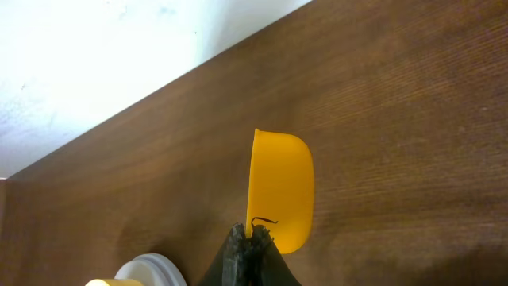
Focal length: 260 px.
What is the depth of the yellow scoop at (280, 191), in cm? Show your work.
True size ≈ 3.0 cm
Opposite edges: (248, 189), (313, 194)
Apparent size = √((313 - 248)² + (194 - 189)²) = 65 px
Depth = focal length × true size / apparent size = 260 × 3.0 / 65 = 12.0 cm
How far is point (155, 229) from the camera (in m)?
0.38
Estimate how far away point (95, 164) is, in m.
0.52
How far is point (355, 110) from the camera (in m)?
0.24
